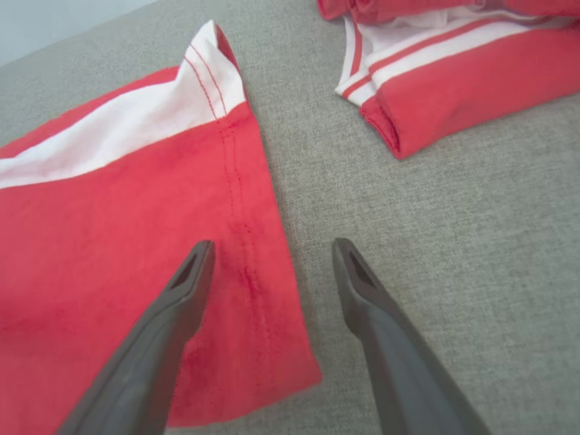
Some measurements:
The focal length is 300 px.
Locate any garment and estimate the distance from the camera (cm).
[79, 241], 14.1 centimeters
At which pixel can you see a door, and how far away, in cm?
no door in this image
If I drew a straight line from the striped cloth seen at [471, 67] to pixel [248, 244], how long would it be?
roughly 11.1 centimeters
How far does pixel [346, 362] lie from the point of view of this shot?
roughly 9.7 centimeters
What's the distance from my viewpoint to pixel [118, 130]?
roughly 15.0 centimeters
